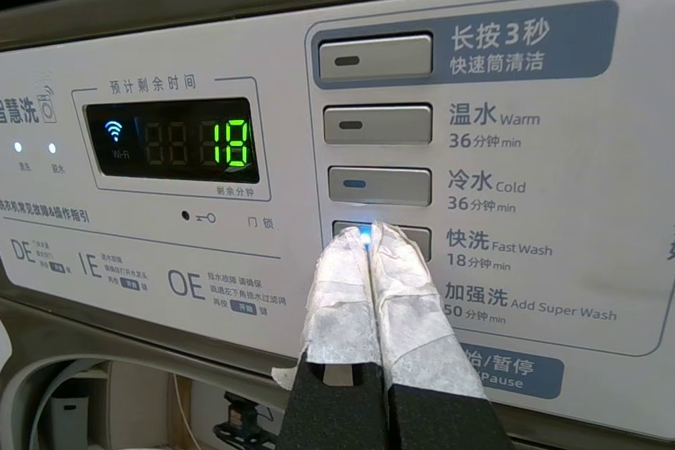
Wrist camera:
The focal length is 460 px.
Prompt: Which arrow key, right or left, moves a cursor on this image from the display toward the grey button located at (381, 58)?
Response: Right.

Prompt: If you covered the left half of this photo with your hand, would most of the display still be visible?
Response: No.

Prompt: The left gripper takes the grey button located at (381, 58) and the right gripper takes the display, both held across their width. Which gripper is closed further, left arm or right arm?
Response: Left arm.

